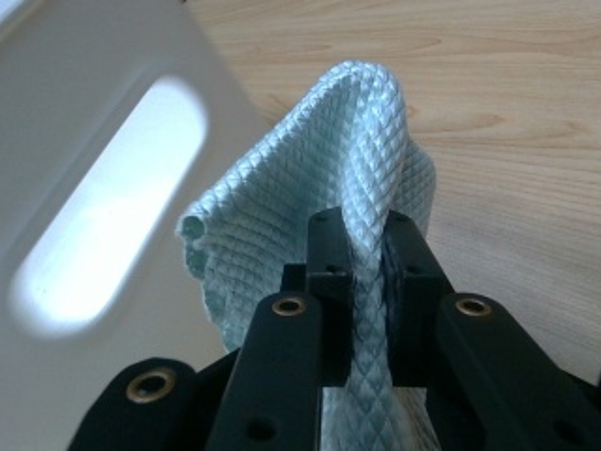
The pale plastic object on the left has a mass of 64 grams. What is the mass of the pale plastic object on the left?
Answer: 64 grams
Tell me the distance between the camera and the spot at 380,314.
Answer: 83 mm
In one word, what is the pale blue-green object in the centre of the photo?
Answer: Cloth
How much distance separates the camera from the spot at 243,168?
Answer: 98 mm
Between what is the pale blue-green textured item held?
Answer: The black gripper jaws
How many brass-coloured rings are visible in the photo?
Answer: Three rings
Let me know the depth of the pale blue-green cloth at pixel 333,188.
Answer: 112 mm
